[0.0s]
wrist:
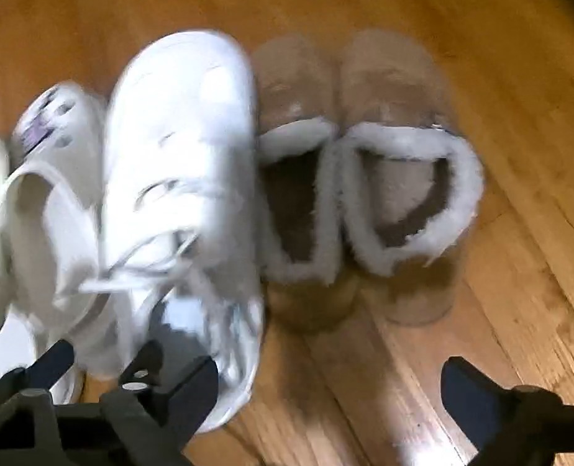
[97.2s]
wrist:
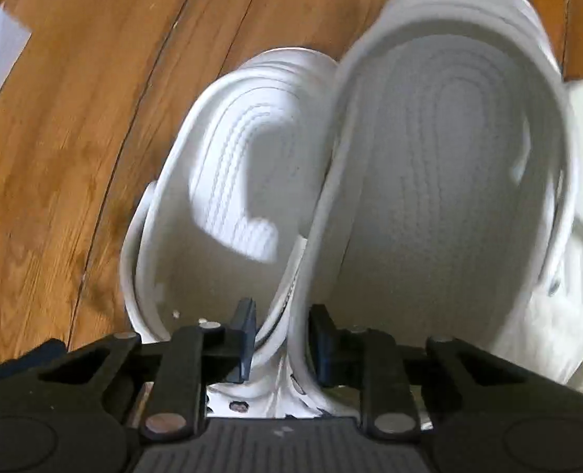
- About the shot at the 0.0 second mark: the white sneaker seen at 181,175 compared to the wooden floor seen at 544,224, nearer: the white sneaker
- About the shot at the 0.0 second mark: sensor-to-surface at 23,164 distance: 0.313 metres
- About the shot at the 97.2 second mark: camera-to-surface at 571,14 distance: 0.255 metres
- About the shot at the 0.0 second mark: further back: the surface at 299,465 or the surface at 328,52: the surface at 328,52
